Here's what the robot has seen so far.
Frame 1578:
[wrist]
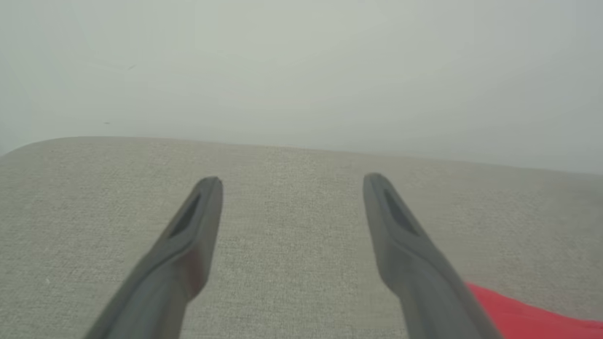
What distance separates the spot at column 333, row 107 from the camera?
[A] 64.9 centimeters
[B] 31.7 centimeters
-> [A] 64.9 centimeters
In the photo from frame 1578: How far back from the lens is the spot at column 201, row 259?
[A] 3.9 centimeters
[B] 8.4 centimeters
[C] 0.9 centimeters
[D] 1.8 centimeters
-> [B] 8.4 centimeters
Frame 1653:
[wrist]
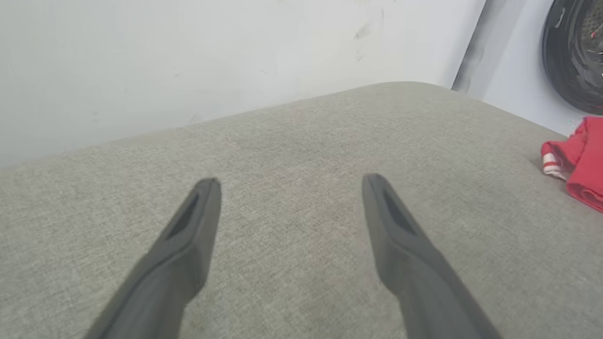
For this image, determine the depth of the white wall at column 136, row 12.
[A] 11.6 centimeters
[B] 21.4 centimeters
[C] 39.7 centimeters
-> [C] 39.7 centimeters
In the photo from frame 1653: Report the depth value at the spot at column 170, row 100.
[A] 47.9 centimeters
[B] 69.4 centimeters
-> [A] 47.9 centimeters
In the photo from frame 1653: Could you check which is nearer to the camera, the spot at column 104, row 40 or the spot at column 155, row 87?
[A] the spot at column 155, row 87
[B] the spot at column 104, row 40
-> [B] the spot at column 104, row 40
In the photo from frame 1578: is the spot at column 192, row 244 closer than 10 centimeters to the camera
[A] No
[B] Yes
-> [B] Yes
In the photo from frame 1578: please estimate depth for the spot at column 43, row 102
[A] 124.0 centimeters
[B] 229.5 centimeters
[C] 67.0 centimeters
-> [C] 67.0 centimeters
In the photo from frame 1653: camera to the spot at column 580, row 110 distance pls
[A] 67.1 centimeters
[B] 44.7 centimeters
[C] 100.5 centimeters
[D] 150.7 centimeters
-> [C] 100.5 centimeters
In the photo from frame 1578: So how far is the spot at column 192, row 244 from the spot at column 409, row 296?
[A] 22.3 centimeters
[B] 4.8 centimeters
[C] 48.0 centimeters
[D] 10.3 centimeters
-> [B] 4.8 centimeters
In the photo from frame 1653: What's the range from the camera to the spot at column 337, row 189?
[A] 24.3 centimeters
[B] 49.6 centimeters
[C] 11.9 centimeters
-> [A] 24.3 centimeters
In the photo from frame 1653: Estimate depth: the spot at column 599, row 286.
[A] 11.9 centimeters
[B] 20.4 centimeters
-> [B] 20.4 centimeters
